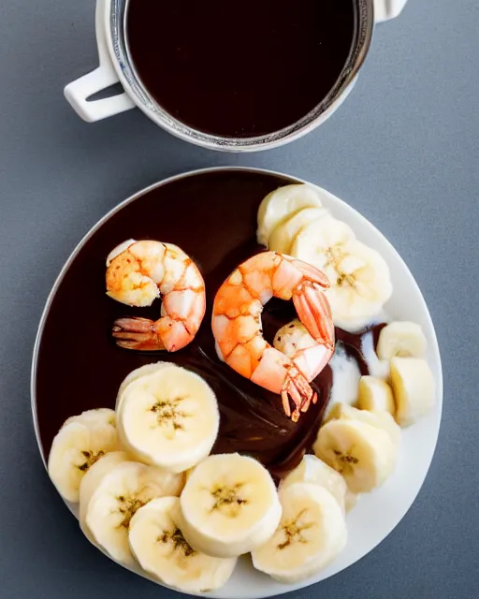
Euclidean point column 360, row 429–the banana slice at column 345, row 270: 6 centimetres
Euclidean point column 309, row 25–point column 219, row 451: 15 centimetres
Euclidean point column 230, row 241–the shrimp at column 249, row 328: 4 centimetres
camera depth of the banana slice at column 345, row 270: 46 centimetres
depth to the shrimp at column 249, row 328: 44 centimetres
